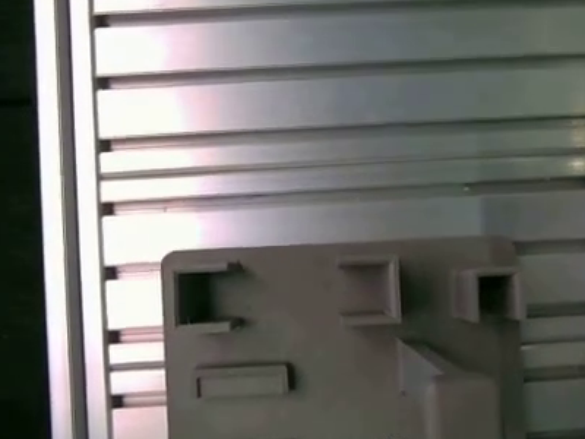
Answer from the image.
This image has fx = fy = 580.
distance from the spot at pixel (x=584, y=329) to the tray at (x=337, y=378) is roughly 159 mm
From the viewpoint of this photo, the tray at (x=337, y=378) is 347 mm away.
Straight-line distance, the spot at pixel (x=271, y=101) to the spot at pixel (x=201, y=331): 150 mm.
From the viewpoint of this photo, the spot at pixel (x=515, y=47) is 366 mm away.
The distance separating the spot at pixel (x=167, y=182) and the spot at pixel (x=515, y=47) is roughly 237 mm.
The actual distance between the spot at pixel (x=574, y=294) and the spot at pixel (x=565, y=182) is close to 72 mm.
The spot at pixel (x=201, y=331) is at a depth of 316 mm.
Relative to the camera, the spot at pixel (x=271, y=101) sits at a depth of 371 mm.
